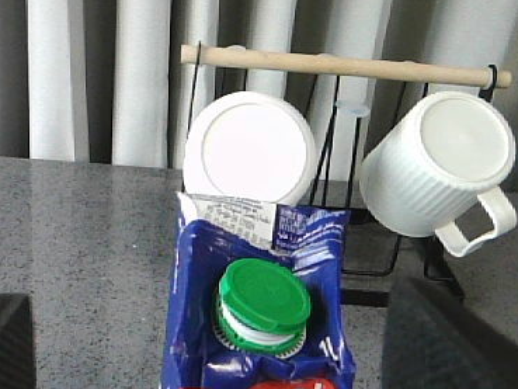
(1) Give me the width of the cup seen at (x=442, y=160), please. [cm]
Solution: Looks like 9.8 cm.
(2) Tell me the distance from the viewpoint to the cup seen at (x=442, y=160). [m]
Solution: The cup seen at (x=442, y=160) sits about 0.454 m away.
